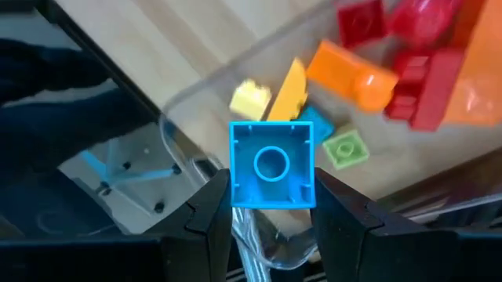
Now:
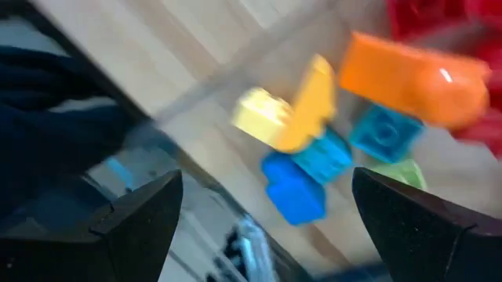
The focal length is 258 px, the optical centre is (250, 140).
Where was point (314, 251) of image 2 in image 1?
[288, 211]
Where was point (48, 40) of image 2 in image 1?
[61, 33]
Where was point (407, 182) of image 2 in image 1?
[355, 148]
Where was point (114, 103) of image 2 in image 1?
[121, 89]
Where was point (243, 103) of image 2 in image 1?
[240, 90]
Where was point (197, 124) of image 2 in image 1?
[195, 108]
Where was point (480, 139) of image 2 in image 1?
[398, 117]
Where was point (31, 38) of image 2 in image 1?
[44, 30]
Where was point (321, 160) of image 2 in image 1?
hidden
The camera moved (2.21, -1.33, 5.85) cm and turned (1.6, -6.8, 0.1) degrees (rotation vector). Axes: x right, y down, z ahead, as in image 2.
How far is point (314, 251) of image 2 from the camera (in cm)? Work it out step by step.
Match in image 1: (288, 211)
Lens distortion: small
With the camera's turn undone = (288, 211) rotated by (-1.6, 6.8, -0.1) degrees = (321, 221)
Parallax in y = 221 - 251 = -30 px
Pixels from centre = 221 - 140 = 81 px
Depth = (focal length × move down - pixels from centre × move ahead) / parallax = (258 × (-1.33) - 81 × 5.85) / (-30) = (-343.14 - 473.85) / (-30) = -816.99 / (-30) = 27.2 cm
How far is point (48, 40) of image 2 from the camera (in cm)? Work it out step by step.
Match in image 1: (61, 33)
Lens distortion: small
With the camera's turn undone = (61, 33) rotated by (-1.6, 6.8, -0.1) degrees = (106, 49)
Parallax in x = 106 - 48 = 58 px
Pixels from centre = 106 - 250 = -144 px
Depth = (focal length × move right - pixels from centre × move ahead) / parallax = (258 × 2.21 - (-144) × 5.85) / 58 = (570.18 - (-842.4)) / 58 = 1412.58 / 58 = 24.4 cm
